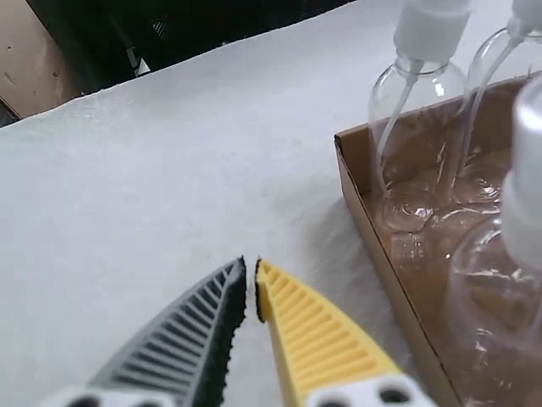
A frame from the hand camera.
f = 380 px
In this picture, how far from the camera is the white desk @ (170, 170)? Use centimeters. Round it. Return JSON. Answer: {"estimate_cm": 30}
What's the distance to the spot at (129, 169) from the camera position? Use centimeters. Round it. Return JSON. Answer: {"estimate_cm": 31}
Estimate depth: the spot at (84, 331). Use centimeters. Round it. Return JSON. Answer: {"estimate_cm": 22}
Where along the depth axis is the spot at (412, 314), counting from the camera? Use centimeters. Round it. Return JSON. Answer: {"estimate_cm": 15}
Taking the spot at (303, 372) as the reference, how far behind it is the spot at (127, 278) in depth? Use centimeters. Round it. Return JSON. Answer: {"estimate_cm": 15}
